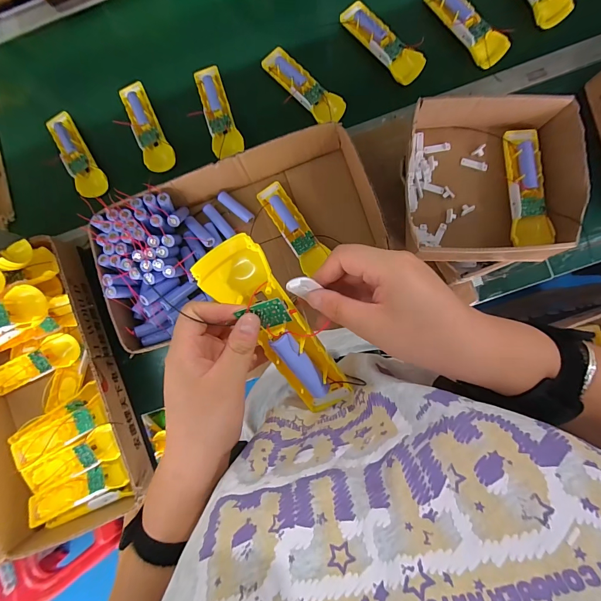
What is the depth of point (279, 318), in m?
0.238
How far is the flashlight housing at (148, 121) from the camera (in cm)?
56.8
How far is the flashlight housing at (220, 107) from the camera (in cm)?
55.7
